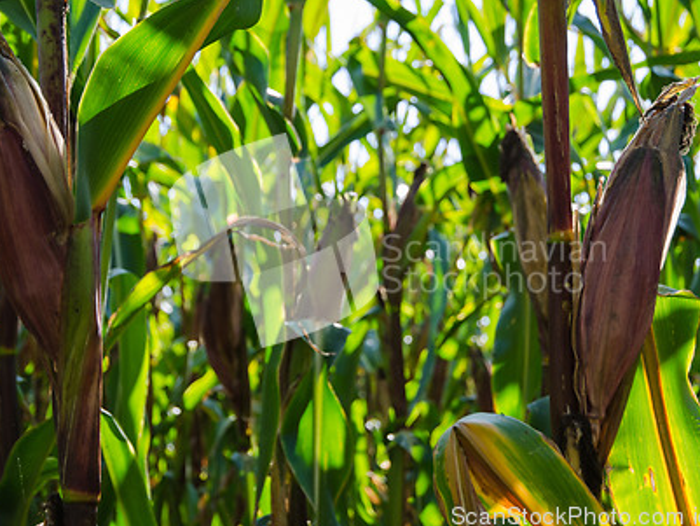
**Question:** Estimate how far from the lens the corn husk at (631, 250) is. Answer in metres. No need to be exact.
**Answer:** Around 0.91 m.

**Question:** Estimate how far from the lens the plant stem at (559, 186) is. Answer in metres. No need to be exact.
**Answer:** Around 0.95 m.

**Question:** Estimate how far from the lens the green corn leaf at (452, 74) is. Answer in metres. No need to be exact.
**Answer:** Around 1.31 m.

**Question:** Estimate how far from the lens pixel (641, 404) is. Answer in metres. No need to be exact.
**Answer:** Around 0.99 m.

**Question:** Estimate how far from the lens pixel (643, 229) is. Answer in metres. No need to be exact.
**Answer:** Around 0.92 m.

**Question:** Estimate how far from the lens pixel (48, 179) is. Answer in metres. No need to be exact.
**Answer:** Around 0.88 m.

